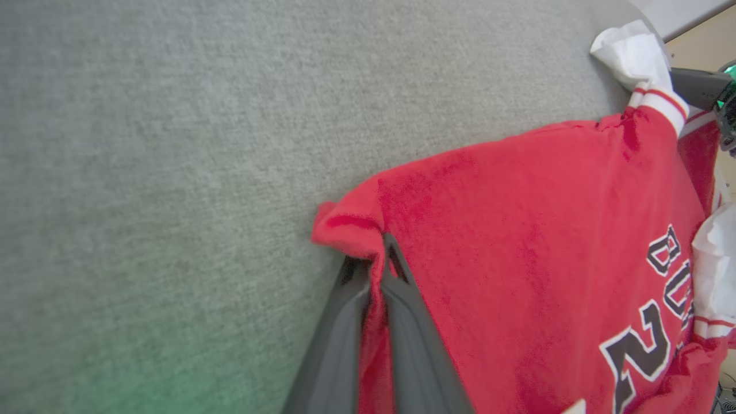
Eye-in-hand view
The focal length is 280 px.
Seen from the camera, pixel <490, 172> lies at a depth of 121 millimetres.
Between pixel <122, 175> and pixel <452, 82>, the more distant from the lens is pixel <452, 82>.
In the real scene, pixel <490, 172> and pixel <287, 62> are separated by 91 millimetres, point to point.
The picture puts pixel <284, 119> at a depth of 90 millimetres.
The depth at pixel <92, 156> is 68 millimetres.
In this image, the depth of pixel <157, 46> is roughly 81 millimetres.
